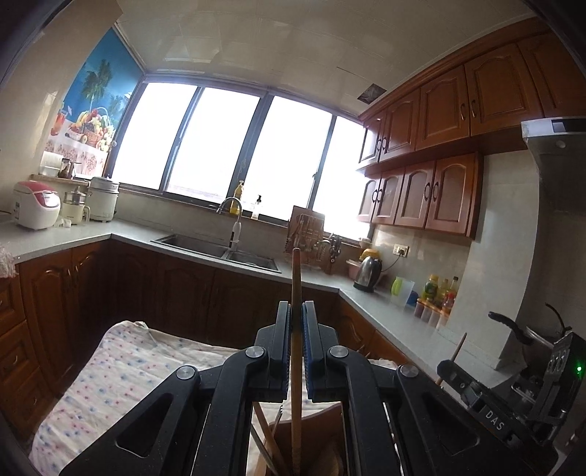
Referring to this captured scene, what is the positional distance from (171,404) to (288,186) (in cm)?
203.0

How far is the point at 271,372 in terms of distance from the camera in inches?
2.86

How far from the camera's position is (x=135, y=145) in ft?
5.101

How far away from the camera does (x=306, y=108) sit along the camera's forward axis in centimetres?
188.4

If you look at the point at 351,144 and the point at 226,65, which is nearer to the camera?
the point at 226,65

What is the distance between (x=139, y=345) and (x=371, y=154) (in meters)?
1.989

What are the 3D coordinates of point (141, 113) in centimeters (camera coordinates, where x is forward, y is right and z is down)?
(150.9, -144.3, -127.0)

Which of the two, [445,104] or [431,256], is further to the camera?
[431,256]

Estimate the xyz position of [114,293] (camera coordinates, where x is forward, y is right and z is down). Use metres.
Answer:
(1.126, -1.170, 0.287)

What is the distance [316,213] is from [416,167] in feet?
2.889

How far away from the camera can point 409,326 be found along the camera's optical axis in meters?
0.975

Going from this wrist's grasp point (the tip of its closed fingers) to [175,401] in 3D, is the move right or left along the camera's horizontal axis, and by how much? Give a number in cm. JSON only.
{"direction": "left", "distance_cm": 3.6}

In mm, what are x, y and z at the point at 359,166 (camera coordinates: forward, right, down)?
(1940, 577, -755)

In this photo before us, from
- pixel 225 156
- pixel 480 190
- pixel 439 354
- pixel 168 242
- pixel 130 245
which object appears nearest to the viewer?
pixel 439 354

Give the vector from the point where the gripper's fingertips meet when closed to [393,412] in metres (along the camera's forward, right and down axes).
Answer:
(-0.073, 0.033, 0.020)

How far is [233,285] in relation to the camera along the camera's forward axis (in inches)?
50.06

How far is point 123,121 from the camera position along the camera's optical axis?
1436mm

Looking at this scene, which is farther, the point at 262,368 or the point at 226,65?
the point at 226,65

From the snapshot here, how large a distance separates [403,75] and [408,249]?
1338 mm

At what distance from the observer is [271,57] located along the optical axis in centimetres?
118.5

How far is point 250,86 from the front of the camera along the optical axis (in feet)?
5.273

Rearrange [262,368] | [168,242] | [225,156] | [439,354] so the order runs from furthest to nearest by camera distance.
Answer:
[225,156] > [168,242] > [439,354] > [262,368]

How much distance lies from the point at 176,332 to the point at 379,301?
1.281 metres

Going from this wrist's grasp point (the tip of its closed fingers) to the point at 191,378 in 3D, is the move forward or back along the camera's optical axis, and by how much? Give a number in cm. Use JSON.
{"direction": "back", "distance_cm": 6.9}

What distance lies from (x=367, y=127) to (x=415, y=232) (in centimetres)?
108.2

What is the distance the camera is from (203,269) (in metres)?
1.225

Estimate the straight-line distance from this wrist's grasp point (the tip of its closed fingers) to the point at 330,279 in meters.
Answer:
1.500
